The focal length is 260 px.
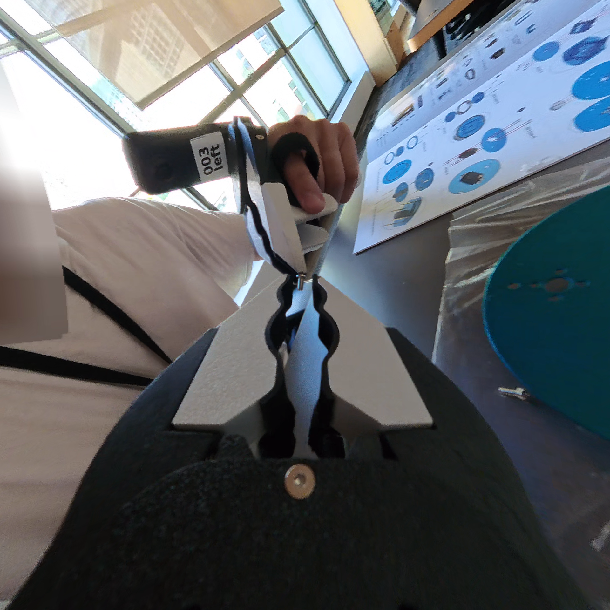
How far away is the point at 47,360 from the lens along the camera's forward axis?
237mm

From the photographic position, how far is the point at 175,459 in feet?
0.186

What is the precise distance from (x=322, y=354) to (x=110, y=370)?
222mm

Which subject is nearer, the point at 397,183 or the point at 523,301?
the point at 523,301

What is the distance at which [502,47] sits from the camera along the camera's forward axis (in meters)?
0.302

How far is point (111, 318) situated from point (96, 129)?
6.545ft

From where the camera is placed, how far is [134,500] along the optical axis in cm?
4.9

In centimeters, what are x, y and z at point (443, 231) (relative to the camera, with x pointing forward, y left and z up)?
(21.6, -11.7, 6.2)

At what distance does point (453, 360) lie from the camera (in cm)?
15.0

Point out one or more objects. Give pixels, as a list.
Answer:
- windows [185,89]

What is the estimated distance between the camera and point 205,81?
2143 millimetres

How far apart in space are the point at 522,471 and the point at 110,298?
368mm

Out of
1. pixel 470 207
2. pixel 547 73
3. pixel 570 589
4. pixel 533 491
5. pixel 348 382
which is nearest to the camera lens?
pixel 570 589

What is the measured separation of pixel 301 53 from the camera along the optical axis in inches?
128.86

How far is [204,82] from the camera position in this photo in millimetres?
2134

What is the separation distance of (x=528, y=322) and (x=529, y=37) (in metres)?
0.380

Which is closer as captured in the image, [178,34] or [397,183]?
[397,183]

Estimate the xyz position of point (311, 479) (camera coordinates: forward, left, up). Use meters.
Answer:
(0.051, -0.001, -0.035)
